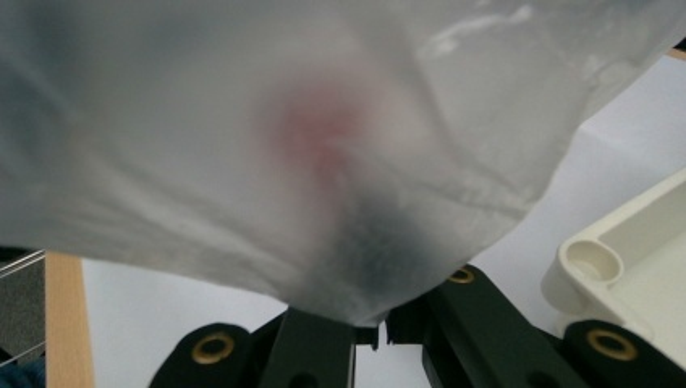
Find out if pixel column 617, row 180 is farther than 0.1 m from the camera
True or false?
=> true
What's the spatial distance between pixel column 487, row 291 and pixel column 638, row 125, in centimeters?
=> 29.4 cm
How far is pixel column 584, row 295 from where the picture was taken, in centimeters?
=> I'd estimate 11.6 cm.
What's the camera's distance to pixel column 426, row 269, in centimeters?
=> It's 7.7 cm away.
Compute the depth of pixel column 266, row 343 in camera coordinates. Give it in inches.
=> Estimated at 2.4 in.
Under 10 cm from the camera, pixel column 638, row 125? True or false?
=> false
